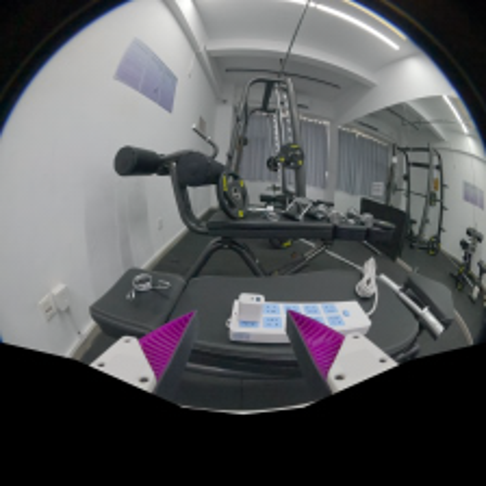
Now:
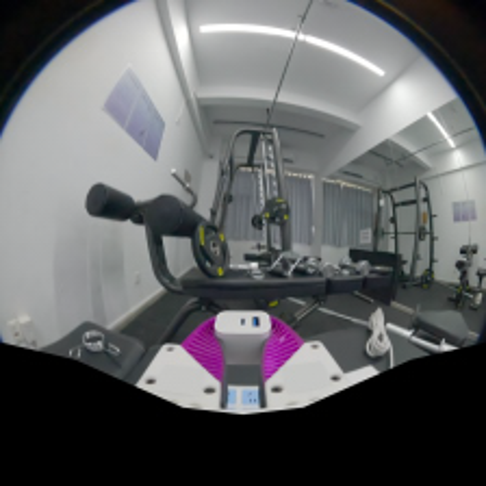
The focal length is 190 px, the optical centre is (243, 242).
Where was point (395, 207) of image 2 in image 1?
[409, 166]
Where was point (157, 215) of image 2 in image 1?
[185, 170]
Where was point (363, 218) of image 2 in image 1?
[378, 169]
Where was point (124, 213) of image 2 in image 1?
[151, 168]
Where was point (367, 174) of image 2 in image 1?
[383, 129]
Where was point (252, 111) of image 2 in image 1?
[265, 61]
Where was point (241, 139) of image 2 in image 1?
[255, 87]
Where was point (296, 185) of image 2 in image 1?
[311, 130]
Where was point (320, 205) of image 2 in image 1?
[335, 151]
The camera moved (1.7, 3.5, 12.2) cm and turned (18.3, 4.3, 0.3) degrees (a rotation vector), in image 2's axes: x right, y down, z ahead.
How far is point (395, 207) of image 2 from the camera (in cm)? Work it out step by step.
Same point in image 1: (409, 166)
Lens distortion: too large to triangulate
Depth ≈ 379.3 cm
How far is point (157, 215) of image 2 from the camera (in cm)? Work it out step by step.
Same point in image 1: (185, 170)
Lens distortion: too large to triangulate
Depth ≈ 58.6 cm
